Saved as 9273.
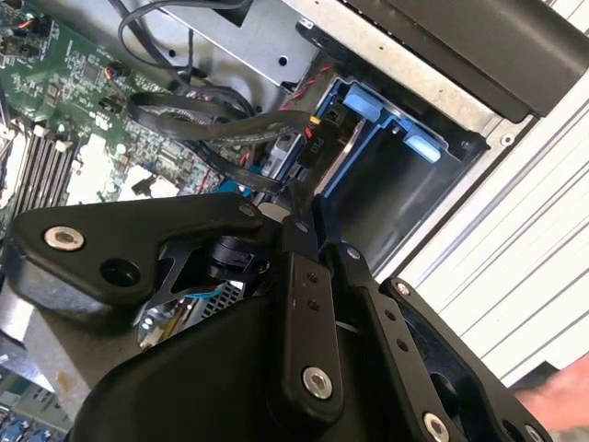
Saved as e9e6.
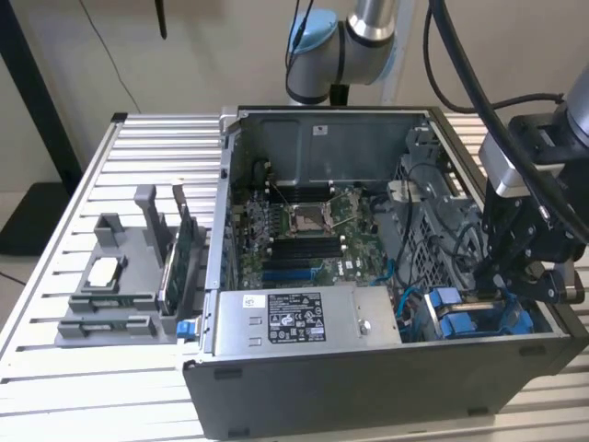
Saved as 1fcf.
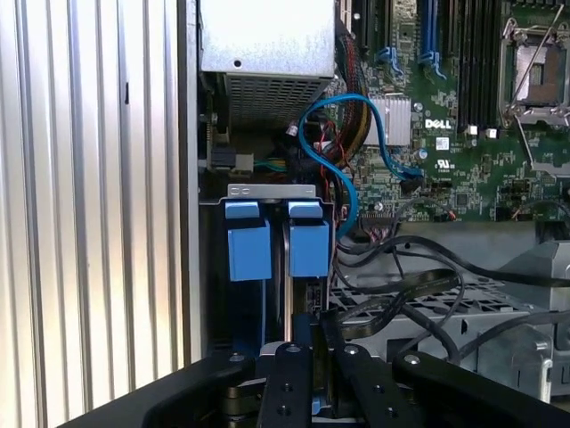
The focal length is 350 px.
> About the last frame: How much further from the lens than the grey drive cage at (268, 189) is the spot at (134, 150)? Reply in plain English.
The depth of the spot at (134, 150) exceeds that of the grey drive cage at (268, 189) by 13.1 centimetres.
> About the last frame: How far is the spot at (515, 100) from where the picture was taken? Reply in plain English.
Judging by eye, the spot at (515, 100) is 33.8 centimetres from the camera.
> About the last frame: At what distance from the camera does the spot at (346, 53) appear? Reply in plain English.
The image puts the spot at (346, 53) at a depth of 24.2 centimetres.
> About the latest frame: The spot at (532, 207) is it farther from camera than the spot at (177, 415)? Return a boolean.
true
